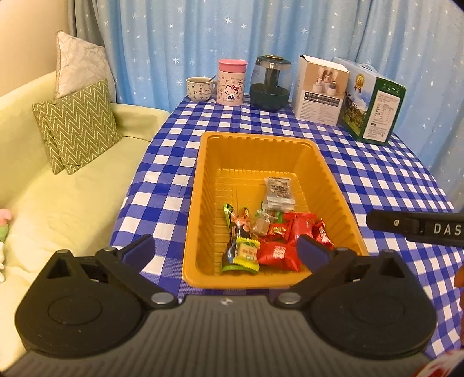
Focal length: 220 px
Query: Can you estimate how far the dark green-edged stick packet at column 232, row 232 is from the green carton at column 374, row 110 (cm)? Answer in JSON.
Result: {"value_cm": 50.8}
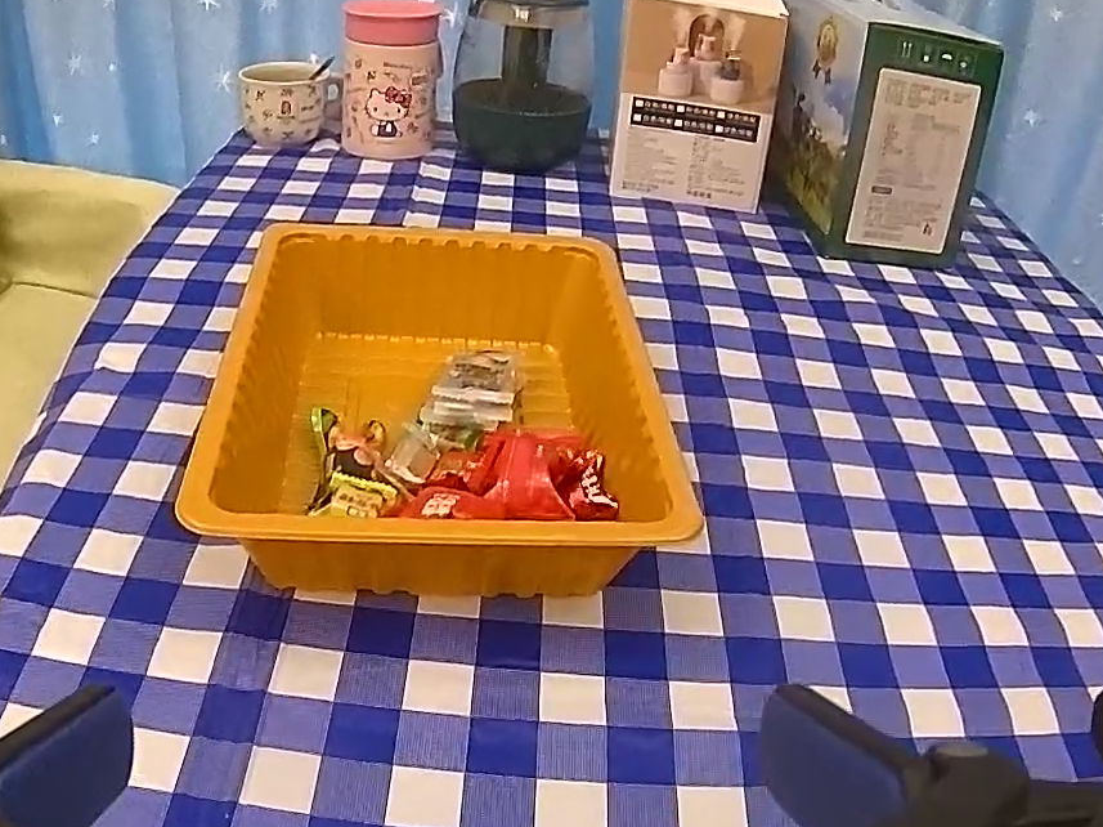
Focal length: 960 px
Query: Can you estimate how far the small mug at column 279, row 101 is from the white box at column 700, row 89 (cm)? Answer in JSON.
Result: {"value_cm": 37.4}
